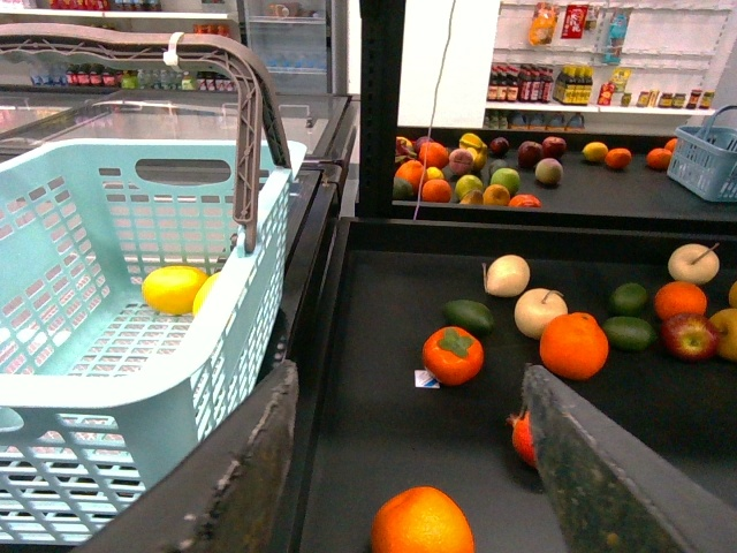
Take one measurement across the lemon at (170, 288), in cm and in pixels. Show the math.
Real size ≈ 5.6 cm
Edges: (160, 311), (182, 265)
Size in the image = √((182 - 160)² + (311 - 265)²) = 51 px
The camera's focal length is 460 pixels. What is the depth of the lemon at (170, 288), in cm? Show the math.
Depth = focal length × real size / size in the image = 460 × 5.6 / 51 = 50.5 cm
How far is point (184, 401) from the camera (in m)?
0.208
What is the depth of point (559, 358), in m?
0.674
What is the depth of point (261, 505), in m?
0.085
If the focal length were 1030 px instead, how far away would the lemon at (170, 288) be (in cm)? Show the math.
Depth = focal length × real size / size in the image = 1030 × 5.6 / 51 = 113.1 cm
